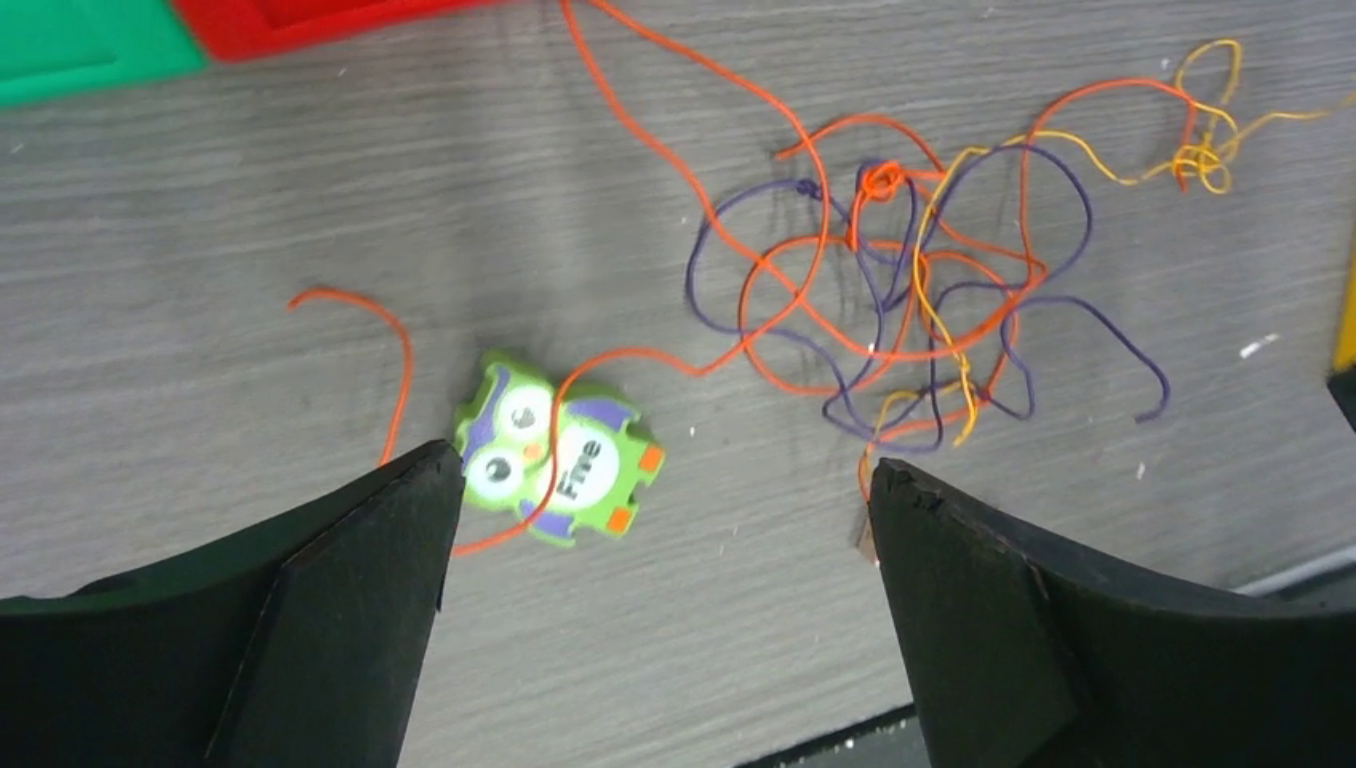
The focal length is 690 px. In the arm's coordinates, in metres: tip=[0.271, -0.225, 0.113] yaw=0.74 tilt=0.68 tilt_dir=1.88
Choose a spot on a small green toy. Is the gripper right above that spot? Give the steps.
Small green toy: at (610, 448)
Going straight down, the gripper lands at: (574, 367)
Offset right in the image ≈ 0.008 m
Offset up in the image ≈ -0.025 m
Image right, in the arm's axes = (cos(yaw), sin(yaw)) = (cos(0.74), sin(0.74)) = (0.738, 0.674)
Image up, in the arm's axes = (-sin(yaw), cos(yaw)) = (-0.674, 0.738)
Move = offset right × image right + offset up × image up = 0.008 × (0.738, 0.674) + (-0.025) × (-0.674, 0.738) = (0.023, -0.013) m
Target = tip + move = (0.271, -0.225) + (0.023, -0.013) = (0.294, -0.238) m
Distance to move = √(0.023² + (-0.013)²) = 0.026 m
Lined up (within 0.02 m)? 0.026 ≥ 0.02, so no
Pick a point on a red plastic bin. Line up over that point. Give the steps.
Red plastic bin: at (242, 32)
Going straight down, the gripper lands at: (574, 367)
Offset right in the image ≈ -0.081 m
Offset up in the image ≈ 0.095 m
Image right, in the arm's axes = (cos(yaw), sin(yaw)) = (cos(0.74), sin(0.74)) = (0.738, 0.674)
Image up, in the arm's axes = (-sin(yaw), cos(yaw)) = (-0.674, 0.738)
Move = offset right × image right + offset up × image up = -0.081 × (0.738, 0.674) + 0.095 × (-0.674, 0.738) = (-0.124, 0.016) m
Target = tip + move = (0.271, -0.225) + (-0.124, 0.016) = (0.147, -0.209) m
Distance to move = √((-0.124)² + 0.016²) = 0.125 m
Already lined up (within 0.02 m)? 0.125 ≥ 0.02, so no
